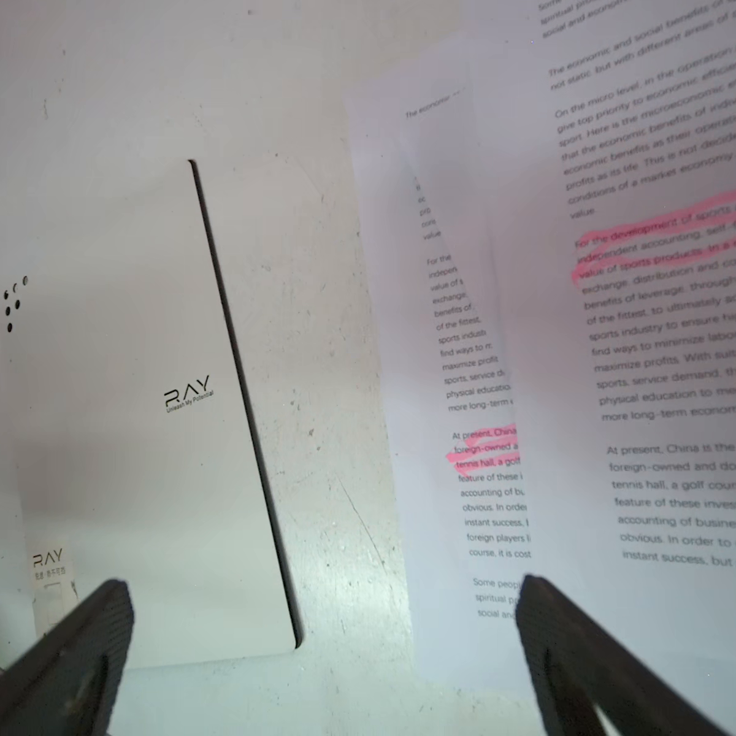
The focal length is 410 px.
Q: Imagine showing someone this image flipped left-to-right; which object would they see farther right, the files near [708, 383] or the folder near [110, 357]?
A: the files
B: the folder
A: B
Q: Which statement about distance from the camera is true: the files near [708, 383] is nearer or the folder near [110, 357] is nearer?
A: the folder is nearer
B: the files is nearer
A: B
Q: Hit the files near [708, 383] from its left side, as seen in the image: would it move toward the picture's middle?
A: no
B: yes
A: A
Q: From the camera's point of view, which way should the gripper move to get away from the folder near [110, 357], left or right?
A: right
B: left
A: A
